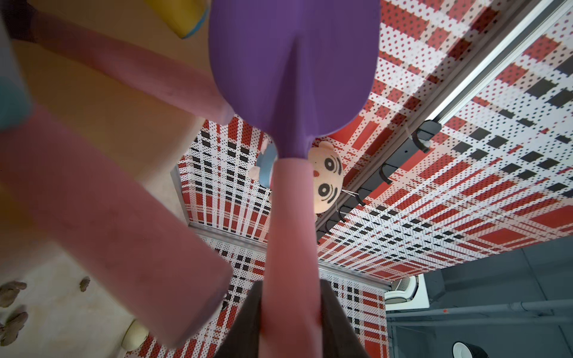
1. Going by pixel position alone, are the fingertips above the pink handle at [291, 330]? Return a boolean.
true
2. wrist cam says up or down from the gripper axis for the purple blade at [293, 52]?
up
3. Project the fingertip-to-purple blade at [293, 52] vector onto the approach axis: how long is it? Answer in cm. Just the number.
3.7
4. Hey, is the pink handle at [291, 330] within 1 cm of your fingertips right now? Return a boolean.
false
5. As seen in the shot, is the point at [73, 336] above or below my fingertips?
below
